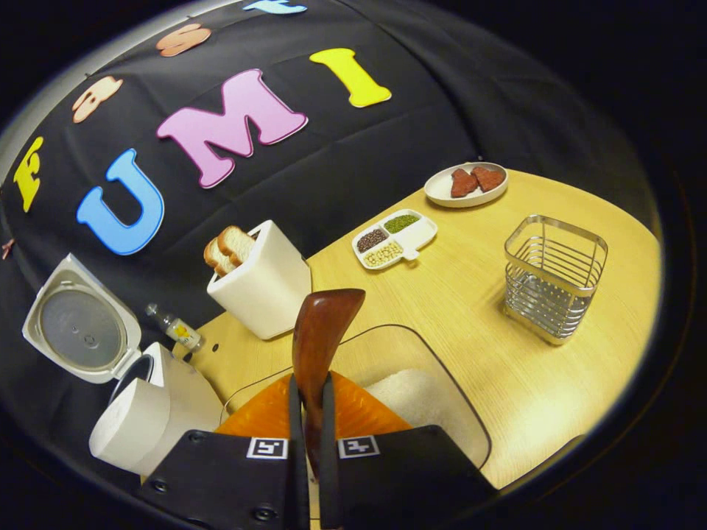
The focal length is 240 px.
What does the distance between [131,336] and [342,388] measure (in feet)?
1.45

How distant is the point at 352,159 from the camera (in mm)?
628

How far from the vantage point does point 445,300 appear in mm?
306

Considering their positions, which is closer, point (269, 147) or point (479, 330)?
point (479, 330)

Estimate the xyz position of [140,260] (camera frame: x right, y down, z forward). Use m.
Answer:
(-0.651, -0.021, 0.515)

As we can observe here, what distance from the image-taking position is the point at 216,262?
0.35m

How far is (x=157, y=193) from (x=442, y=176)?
30.48 inches

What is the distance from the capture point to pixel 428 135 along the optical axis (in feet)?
2.18

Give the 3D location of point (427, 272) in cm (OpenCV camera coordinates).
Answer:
(11.9, 1.3, 36.6)

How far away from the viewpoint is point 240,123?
476mm

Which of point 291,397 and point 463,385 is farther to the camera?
point 463,385

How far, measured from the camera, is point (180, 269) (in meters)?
0.59

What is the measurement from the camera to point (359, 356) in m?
0.30

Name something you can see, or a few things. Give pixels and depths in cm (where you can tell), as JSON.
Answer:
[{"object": "plate", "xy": [466, 185], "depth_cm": 45.9}, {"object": "pale wooden table", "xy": [536, 383]}, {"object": "small bottle", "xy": [175, 327], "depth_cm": 46.2}, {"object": "clear rice tray", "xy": [426, 368]}, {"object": "toaster", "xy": [264, 283], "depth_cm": 34.9}, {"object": "wire chopstick holder", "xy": [554, 276]}]

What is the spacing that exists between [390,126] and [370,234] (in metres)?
0.42

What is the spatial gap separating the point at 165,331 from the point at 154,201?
0.43 metres

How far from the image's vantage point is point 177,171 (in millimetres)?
470

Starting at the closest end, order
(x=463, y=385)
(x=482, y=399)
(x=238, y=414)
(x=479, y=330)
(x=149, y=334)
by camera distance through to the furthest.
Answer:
(x=238, y=414), (x=482, y=399), (x=463, y=385), (x=479, y=330), (x=149, y=334)
